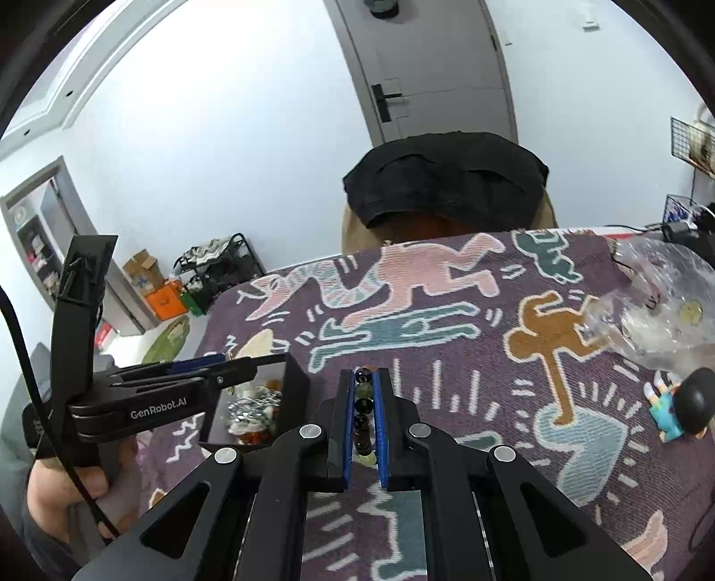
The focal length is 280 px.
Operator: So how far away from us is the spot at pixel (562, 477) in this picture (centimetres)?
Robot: Somewhere near 16.1 centimetres.
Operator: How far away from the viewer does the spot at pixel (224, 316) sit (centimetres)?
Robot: Depth: 49.4 centimetres.
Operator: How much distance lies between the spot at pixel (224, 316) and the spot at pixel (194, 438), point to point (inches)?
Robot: The distance is about 10.1 inches.
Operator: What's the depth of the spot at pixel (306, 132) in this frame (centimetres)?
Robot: Its depth is about 133.2 centimetres.
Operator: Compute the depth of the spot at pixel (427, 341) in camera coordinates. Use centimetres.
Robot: The camera is 32.9 centimetres from the spot at pixel (427, 341).
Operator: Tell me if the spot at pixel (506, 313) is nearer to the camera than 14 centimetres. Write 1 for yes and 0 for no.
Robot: 0
